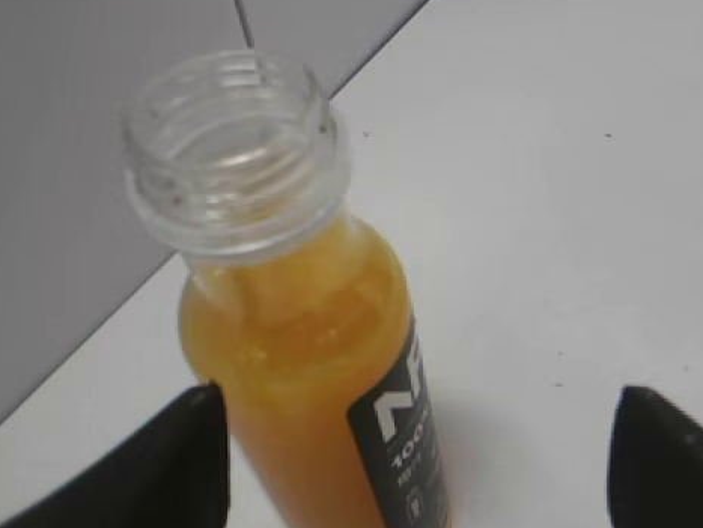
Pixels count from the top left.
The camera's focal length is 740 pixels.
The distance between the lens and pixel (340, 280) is 146 millimetres.
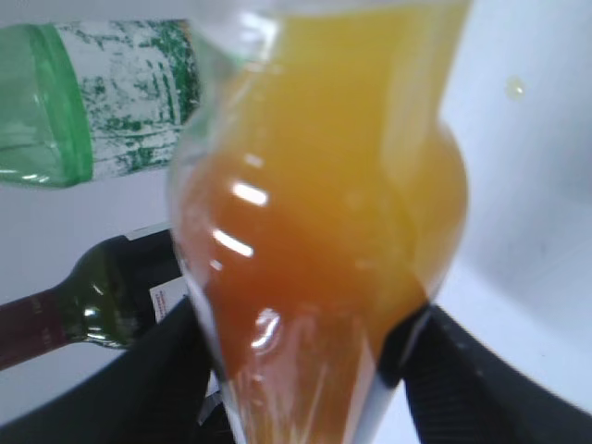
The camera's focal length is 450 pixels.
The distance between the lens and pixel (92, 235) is 399 millimetres.
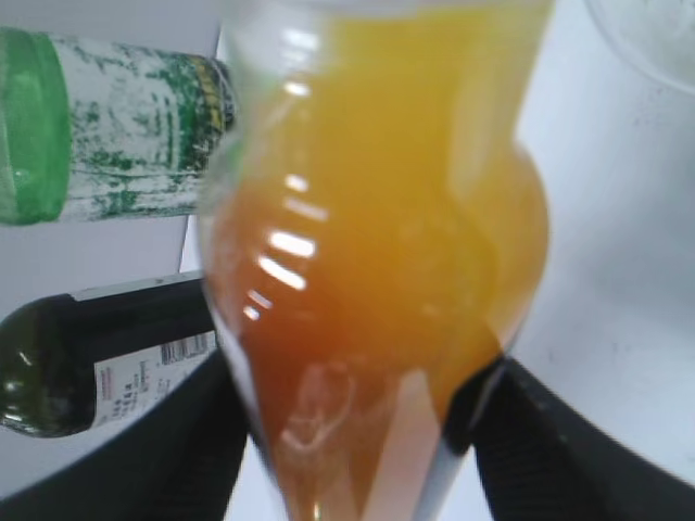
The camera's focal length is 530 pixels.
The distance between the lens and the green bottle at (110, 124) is 158 millimetres.
